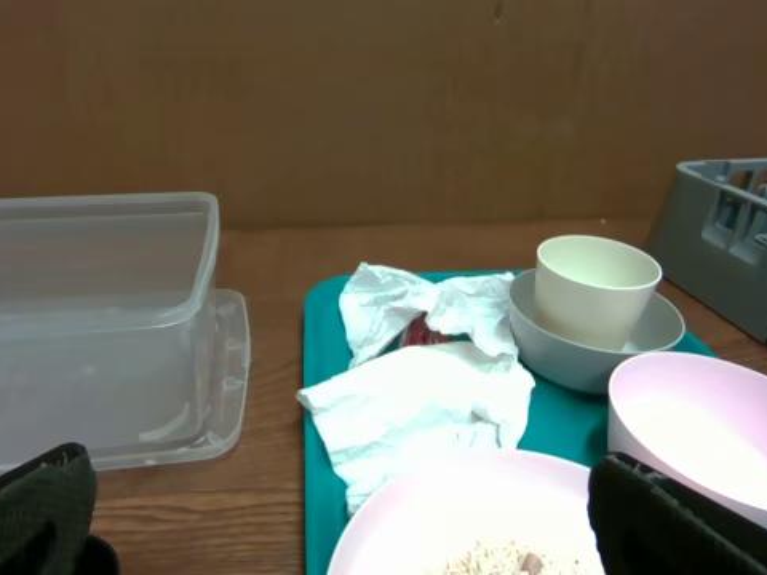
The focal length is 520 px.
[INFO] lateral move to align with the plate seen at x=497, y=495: 8.3 cm right
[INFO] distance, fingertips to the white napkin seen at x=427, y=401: 24.9 cm
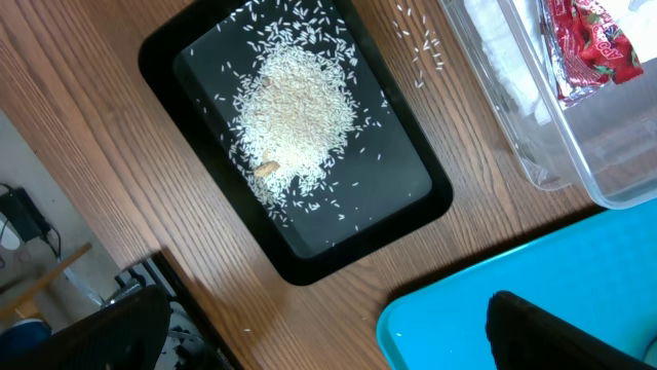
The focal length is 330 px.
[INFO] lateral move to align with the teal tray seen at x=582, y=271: 27.0 cm right
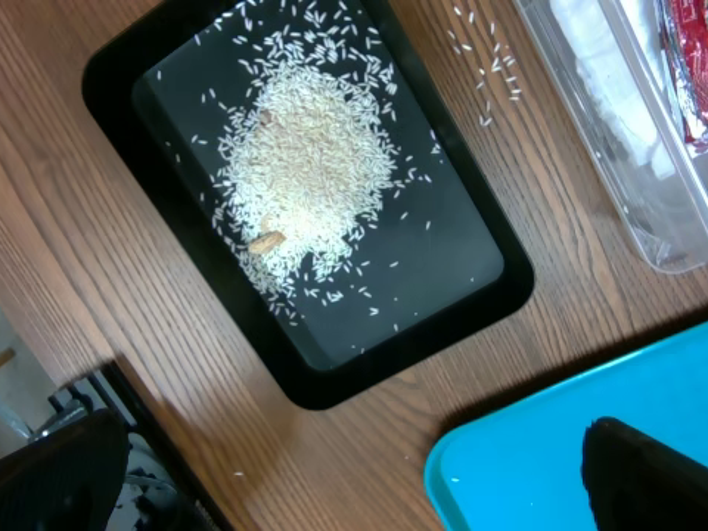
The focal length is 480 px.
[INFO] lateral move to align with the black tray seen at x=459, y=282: 7.3 cm right
